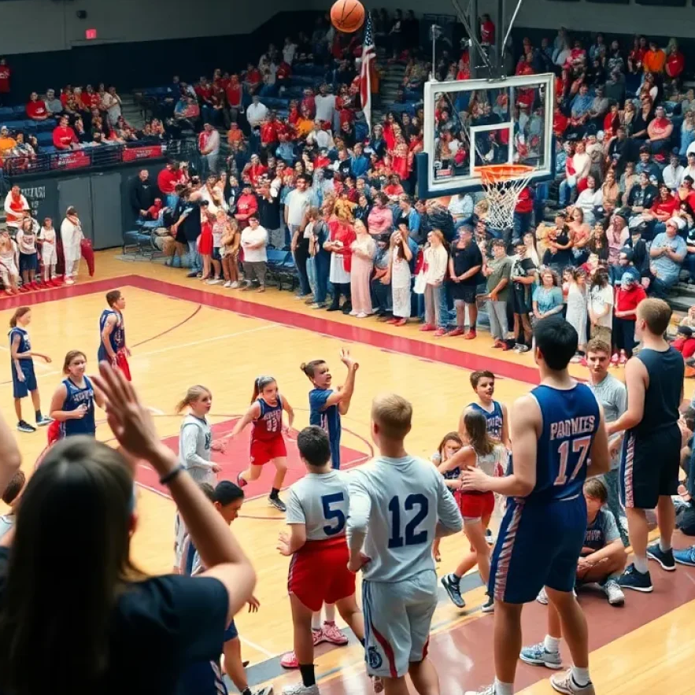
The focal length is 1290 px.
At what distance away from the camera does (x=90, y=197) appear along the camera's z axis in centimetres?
2405

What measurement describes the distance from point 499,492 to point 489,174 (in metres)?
11.3

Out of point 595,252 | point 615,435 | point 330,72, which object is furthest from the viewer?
point 330,72

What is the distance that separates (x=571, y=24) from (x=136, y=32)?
9.75 meters

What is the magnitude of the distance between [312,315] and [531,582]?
512 inches

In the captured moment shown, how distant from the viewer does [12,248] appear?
20.8 meters

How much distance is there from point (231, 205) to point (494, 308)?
22.0ft

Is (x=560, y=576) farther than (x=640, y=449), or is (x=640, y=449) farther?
(x=640, y=449)

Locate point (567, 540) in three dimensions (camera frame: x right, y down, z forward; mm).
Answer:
(1136, 994, 6632)

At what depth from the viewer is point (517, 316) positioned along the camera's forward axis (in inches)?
679

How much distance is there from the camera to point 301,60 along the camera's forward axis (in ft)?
97.8

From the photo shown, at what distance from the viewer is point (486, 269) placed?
694 inches

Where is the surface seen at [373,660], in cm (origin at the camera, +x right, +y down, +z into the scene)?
(13, 154, 635)

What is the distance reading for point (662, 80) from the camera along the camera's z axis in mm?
23028

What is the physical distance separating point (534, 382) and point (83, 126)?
13.2m

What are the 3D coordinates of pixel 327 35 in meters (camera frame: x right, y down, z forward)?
(-0.47, -7.23, 29.82)

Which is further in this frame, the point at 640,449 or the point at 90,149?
the point at 90,149

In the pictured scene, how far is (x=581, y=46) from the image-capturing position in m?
25.2

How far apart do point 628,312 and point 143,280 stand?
30.0ft

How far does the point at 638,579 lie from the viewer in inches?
353

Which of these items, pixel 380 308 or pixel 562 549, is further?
pixel 380 308

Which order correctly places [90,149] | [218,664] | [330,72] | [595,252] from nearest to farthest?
[218,664] < [595,252] < [90,149] < [330,72]

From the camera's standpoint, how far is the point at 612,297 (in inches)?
638
